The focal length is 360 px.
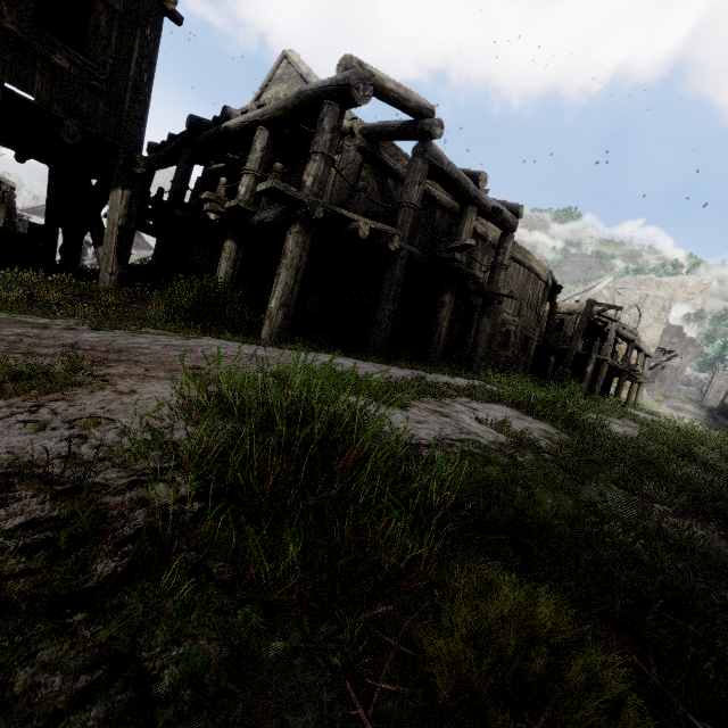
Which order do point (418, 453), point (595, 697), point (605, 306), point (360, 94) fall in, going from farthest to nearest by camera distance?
point (605, 306) > point (360, 94) > point (418, 453) > point (595, 697)

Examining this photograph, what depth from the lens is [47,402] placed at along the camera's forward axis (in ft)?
7.00

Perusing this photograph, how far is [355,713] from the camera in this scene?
111 cm

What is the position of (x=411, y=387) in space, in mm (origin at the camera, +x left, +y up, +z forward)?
(-675, -333, 5203)

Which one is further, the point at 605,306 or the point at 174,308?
the point at 605,306

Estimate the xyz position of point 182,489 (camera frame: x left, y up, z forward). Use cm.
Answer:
(83, -57, 166)

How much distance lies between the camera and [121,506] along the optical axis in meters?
1.37

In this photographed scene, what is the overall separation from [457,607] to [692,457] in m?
8.25

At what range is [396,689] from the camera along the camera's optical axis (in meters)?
1.23

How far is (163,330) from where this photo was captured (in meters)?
4.57

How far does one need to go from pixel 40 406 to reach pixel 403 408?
2917mm

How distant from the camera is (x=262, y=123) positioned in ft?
25.7

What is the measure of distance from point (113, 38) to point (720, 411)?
221ft

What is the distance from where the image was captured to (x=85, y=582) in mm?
1164

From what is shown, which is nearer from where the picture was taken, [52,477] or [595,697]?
[595,697]

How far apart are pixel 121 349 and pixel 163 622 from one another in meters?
2.94

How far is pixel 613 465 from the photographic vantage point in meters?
4.29

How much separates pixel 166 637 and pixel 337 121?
23.5 ft

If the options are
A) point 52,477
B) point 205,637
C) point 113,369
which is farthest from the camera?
point 113,369

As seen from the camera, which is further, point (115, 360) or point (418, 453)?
point (115, 360)

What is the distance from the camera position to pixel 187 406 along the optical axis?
7.98 feet

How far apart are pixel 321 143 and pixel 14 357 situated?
5.46 meters

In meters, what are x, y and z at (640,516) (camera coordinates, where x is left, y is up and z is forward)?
(-2.62, -1.45, 3.45)
